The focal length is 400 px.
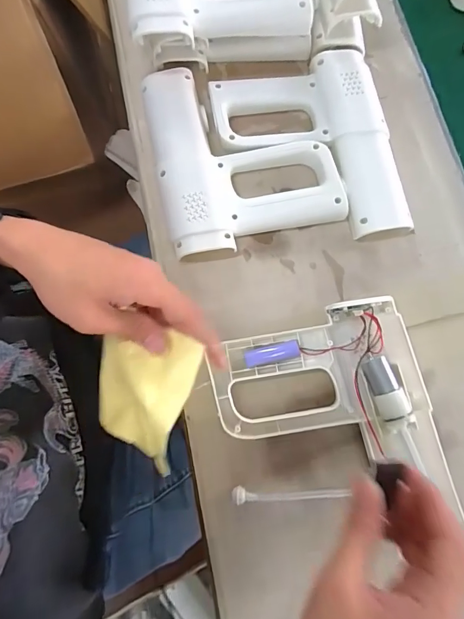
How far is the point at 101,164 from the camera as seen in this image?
71.2 centimetres

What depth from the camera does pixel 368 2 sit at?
1.167 ft

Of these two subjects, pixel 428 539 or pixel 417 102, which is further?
pixel 417 102

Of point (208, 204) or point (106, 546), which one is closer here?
point (208, 204)

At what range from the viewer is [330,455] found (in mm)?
387

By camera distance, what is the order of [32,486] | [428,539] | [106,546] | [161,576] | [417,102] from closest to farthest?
[428,539] → [32,486] → [417,102] → [106,546] → [161,576]

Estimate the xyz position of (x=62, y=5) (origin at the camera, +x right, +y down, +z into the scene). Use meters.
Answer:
(-0.179, -0.321, 0.373)

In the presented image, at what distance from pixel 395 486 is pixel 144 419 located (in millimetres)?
175

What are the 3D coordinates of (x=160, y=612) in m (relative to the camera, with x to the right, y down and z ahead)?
(-0.119, 0.490, 0.767)

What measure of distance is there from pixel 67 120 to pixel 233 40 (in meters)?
0.206

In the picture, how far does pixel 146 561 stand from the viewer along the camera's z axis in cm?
54.6

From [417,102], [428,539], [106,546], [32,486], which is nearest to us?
[428,539]

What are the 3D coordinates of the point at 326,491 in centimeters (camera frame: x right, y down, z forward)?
(8.1, 14.9, 37.2)

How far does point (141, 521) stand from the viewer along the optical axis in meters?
0.528

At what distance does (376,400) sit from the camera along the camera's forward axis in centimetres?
36.5

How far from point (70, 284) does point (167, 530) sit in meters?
0.390

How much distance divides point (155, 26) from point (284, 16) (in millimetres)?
127

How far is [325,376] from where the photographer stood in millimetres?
395

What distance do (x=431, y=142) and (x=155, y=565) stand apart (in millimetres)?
600

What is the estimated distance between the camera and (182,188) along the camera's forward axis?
0.384 metres

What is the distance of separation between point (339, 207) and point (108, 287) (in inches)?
9.31

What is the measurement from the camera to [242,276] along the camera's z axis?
0.410 m
